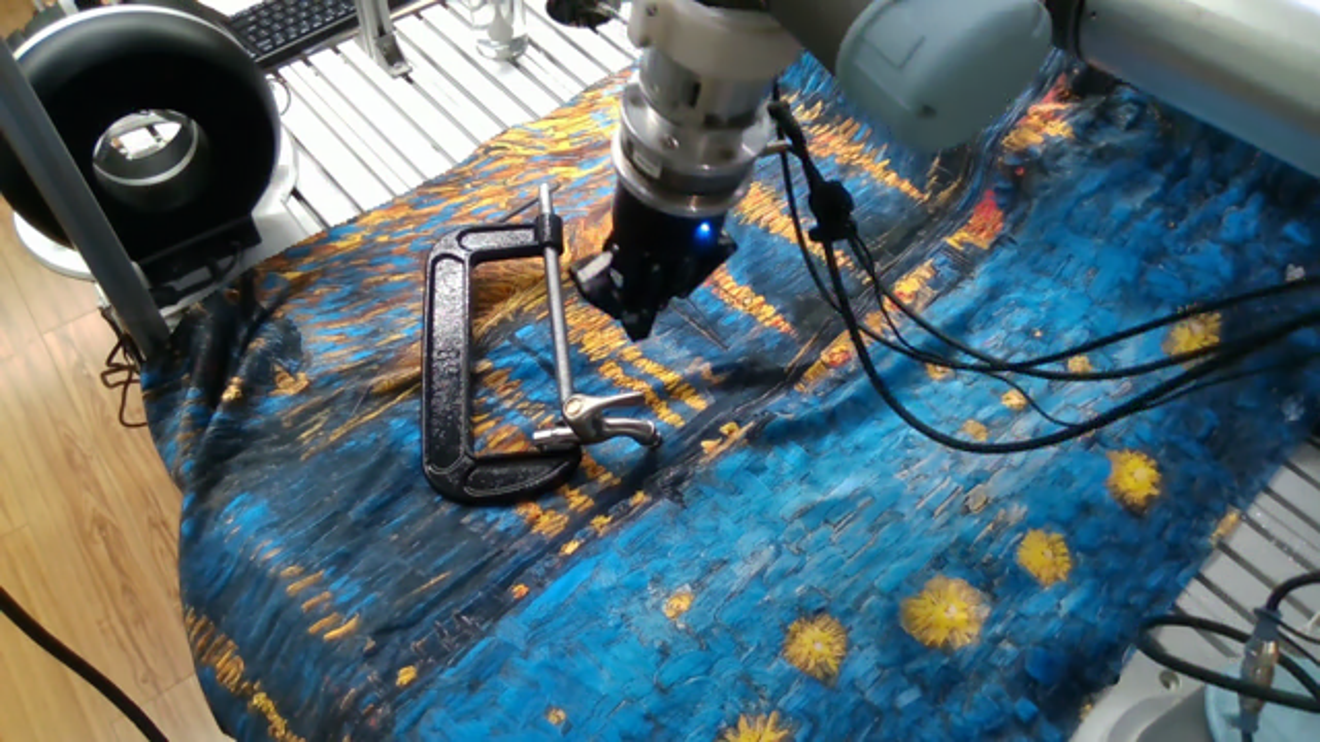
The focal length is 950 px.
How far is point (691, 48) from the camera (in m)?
0.489
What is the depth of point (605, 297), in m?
0.648
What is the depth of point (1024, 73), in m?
0.404
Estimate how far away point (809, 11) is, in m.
0.412
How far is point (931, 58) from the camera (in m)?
0.376
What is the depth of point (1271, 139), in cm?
36.7
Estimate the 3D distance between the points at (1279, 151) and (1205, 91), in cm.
3.6
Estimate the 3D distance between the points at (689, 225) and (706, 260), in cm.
9.9
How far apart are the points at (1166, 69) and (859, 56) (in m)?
0.122
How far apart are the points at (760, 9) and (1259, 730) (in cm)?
47.7
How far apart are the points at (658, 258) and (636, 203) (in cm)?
5.7
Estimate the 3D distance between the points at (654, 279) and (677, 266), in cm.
1.8
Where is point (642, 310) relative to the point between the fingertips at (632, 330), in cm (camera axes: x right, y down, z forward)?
0.9, -1.3, -4.4
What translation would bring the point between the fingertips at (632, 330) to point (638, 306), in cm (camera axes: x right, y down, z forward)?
0.6, -1.5, -5.0
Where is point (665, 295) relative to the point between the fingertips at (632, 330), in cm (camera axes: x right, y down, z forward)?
2.5, -2.3, -4.4
